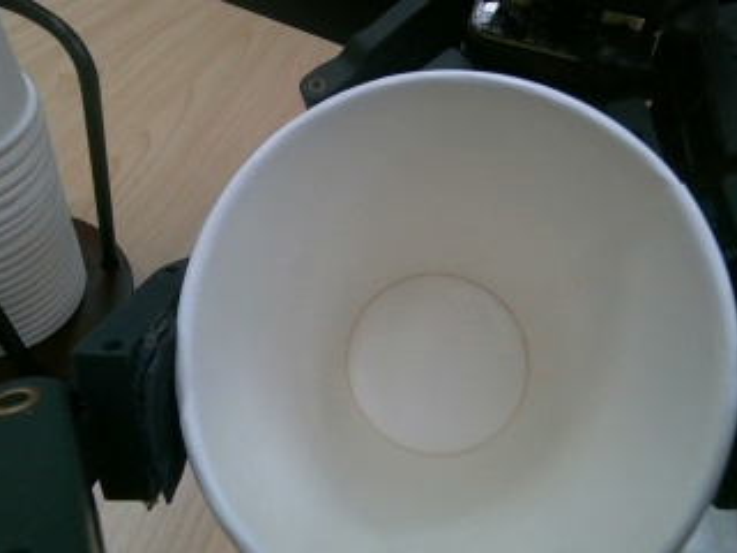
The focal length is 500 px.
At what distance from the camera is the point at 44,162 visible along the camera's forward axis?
0.566ft

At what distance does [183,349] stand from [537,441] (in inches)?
2.35

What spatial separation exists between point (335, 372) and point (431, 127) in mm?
50

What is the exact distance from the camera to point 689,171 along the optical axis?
4.82 inches

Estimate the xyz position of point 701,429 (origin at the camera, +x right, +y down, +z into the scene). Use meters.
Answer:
(0.041, 0.019, 0.062)

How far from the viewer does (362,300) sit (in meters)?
0.10

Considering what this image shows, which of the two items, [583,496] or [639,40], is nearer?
[583,496]

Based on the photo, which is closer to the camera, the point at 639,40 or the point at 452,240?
the point at 452,240

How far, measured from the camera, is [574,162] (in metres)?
0.07

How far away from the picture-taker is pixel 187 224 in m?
0.29

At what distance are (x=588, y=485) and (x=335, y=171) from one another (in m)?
0.06

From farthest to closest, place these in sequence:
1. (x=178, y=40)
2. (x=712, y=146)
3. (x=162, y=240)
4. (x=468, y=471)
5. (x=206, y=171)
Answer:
(x=178, y=40) → (x=206, y=171) → (x=162, y=240) → (x=712, y=146) → (x=468, y=471)

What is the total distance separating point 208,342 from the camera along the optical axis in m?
0.07

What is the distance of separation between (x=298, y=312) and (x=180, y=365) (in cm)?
2.6

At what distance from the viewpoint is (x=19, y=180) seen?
0.533ft

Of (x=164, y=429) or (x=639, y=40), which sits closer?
(x=164, y=429)

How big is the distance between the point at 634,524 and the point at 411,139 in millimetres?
59

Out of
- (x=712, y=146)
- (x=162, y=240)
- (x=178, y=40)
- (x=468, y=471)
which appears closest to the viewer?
(x=468, y=471)

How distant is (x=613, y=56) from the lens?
12.8 cm

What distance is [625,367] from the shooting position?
74 mm

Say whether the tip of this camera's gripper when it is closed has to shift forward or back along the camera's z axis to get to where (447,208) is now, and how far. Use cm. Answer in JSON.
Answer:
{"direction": "back", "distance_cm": 2.5}

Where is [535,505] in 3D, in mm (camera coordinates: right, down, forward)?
(25, 34, 74)

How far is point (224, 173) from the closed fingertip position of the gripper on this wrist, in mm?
246

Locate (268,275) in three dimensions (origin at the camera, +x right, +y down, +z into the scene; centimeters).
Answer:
(-1.6, 0.0, 7.7)

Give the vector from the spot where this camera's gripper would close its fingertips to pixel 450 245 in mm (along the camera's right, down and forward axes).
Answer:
(7, -12, -17)

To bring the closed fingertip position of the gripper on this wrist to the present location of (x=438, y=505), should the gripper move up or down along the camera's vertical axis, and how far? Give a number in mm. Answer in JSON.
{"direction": "down", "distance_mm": 30}

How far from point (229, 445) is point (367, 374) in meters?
0.04
